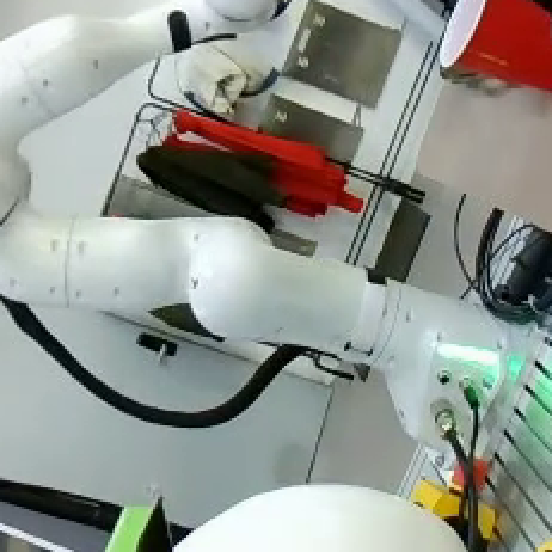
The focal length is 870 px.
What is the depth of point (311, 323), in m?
1.016
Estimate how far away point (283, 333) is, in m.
1.015
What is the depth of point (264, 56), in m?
4.700
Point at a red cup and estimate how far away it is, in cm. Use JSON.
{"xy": [495, 37], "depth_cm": 75.8}
